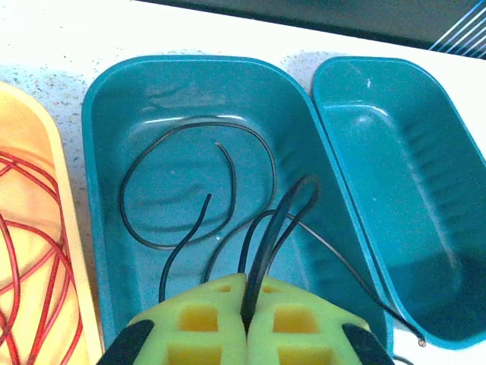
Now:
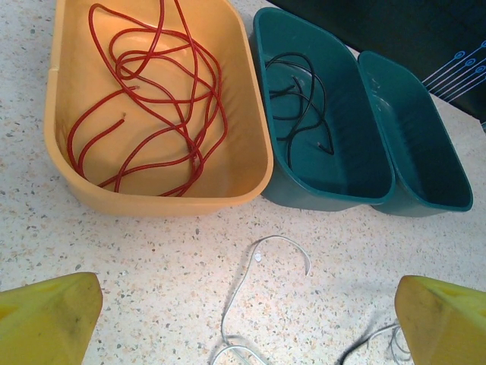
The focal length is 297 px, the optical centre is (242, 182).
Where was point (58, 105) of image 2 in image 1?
out of view
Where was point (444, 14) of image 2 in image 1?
out of view
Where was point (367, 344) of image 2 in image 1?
out of view
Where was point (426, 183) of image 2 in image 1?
[458, 236]
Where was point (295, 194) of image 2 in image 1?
out of view
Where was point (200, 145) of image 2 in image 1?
out of view
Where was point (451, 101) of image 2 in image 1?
[483, 55]
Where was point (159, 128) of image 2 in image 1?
out of view
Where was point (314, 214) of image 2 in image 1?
out of view
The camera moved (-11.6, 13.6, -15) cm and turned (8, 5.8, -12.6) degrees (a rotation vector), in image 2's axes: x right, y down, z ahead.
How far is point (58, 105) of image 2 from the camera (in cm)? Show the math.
Same point in image 1: out of view, so can't triangulate
Estimated depth ≈ 18.9 cm
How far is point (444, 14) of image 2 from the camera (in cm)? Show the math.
Same point in image 1: out of view, so can't triangulate
Estimated depth ≈ 50.6 cm
